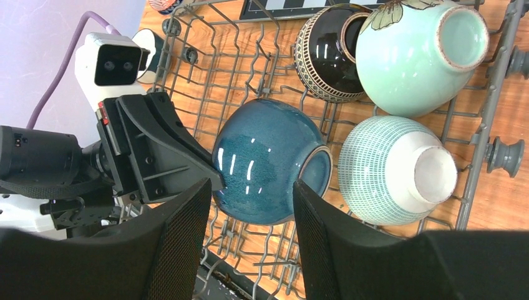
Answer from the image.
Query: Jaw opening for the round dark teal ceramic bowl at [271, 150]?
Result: 4.2 in
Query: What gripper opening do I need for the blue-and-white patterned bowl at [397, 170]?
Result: 3.8 in
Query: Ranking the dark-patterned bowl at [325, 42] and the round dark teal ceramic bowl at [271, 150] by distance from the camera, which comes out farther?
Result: the dark-patterned bowl
